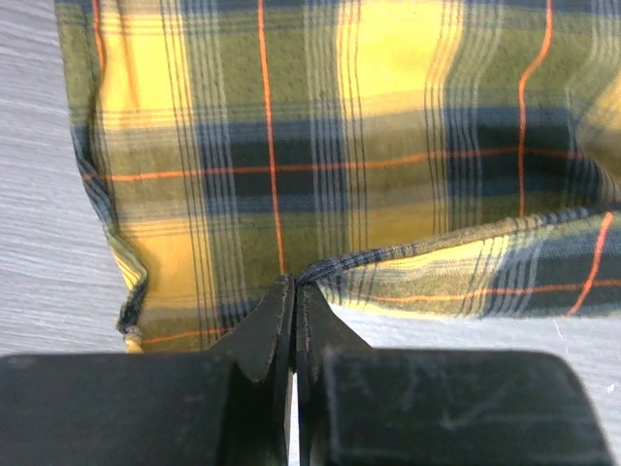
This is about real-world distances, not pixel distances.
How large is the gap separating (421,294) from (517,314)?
4.1 centimetres

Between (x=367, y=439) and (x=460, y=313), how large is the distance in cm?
16.0

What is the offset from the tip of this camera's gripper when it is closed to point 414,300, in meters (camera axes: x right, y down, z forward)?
(0.049, 0.009, 0.026)

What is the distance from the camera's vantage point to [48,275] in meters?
0.244

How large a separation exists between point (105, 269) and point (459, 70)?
0.730 feet

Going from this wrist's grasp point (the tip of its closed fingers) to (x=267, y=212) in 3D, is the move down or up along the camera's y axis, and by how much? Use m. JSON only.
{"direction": "up", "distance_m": 0.030}

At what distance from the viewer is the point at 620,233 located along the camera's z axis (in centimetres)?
16.0

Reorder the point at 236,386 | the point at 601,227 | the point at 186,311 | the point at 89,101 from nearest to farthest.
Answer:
the point at 236,386
the point at 601,227
the point at 89,101
the point at 186,311

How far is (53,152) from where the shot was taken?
0.223 metres

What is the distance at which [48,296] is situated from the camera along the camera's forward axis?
9.78 inches

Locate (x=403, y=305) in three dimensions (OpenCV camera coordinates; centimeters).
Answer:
(3.9, 3.0, 17.7)

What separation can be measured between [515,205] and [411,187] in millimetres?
58

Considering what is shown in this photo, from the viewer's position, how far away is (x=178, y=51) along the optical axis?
8.10 inches

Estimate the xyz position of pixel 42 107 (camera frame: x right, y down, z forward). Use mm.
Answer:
(-142, -66, 216)

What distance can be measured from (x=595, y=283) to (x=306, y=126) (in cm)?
14.6

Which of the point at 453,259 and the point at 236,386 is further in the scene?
the point at 453,259

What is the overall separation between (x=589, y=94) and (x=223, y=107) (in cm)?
18.5

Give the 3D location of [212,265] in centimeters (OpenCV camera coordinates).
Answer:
(-5.5, 1.8, 23.4)

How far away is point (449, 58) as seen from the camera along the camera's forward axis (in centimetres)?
20.7

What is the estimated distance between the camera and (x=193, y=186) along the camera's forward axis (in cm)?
22.4

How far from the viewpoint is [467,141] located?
0.219 m

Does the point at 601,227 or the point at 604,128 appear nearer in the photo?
the point at 601,227

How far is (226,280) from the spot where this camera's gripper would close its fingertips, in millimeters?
97

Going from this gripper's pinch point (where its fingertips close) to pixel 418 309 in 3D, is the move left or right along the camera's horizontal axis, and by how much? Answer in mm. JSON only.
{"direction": "right", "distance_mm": 52}

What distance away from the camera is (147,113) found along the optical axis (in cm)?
21.3

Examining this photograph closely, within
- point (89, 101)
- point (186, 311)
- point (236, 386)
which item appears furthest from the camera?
point (186, 311)
